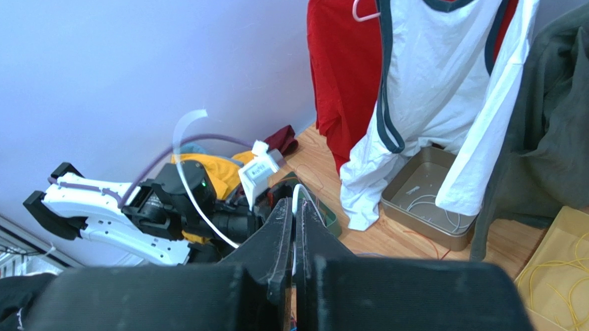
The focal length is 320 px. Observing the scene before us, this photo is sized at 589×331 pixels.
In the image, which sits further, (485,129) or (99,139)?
(99,139)

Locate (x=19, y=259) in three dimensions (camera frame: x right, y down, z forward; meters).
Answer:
(-0.921, 0.316, 1.057)

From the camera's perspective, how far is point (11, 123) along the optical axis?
636mm

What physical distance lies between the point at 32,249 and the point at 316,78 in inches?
29.32

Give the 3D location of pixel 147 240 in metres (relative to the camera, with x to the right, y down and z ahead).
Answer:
(-0.278, 0.143, 0.604)

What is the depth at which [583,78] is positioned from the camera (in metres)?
0.332

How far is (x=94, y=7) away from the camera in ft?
2.120

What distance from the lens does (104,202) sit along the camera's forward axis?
0.489 meters

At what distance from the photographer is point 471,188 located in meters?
0.413

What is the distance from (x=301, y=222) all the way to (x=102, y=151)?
0.797m

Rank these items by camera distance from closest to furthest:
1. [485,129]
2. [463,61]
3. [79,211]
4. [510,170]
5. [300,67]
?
[485,129]
[510,170]
[79,211]
[463,61]
[300,67]

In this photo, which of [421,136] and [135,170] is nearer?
[421,136]

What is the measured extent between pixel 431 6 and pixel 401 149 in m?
0.231

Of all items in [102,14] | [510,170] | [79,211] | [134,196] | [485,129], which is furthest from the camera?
[102,14]

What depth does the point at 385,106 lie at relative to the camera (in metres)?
0.556

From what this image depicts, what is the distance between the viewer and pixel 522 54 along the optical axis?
0.322 m

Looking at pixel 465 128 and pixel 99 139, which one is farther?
pixel 99 139

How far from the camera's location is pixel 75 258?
80.2cm

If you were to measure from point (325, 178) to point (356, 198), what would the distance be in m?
0.140

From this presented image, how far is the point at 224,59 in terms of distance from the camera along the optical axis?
0.848 m

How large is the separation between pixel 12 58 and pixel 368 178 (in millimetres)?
738

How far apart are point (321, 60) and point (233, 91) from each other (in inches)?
14.52

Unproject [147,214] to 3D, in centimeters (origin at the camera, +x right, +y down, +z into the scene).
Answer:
(-20.7, 7.0, 45.1)
